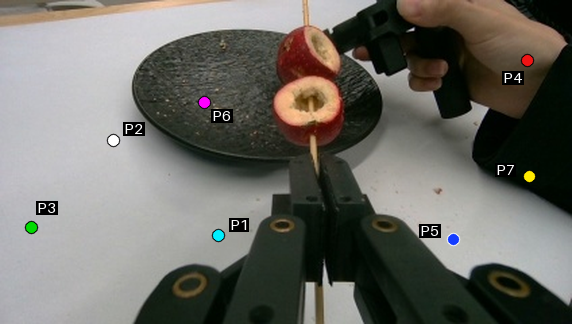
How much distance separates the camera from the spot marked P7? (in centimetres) 21.2 centimetres
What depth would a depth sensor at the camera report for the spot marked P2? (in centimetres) 21.1 centimetres
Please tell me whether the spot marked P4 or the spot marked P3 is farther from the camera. the spot marked P4
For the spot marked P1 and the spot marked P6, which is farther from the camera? the spot marked P6
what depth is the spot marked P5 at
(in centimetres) 18.4 centimetres
